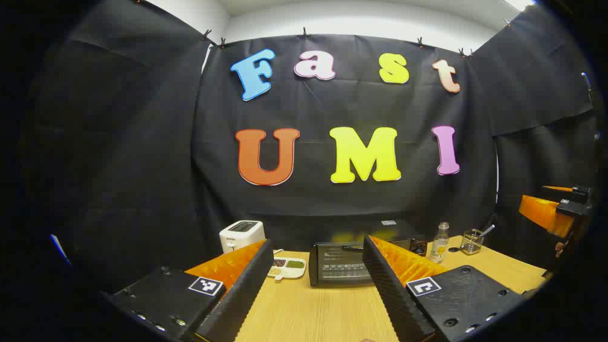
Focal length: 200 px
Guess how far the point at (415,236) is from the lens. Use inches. About 16.8 in
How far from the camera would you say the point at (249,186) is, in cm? About 86.0 cm
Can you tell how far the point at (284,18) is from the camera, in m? About 0.945 m
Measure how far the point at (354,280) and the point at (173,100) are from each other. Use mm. About 1047 mm
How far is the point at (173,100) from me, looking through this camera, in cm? About 67.0 cm
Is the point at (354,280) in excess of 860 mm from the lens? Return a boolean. False
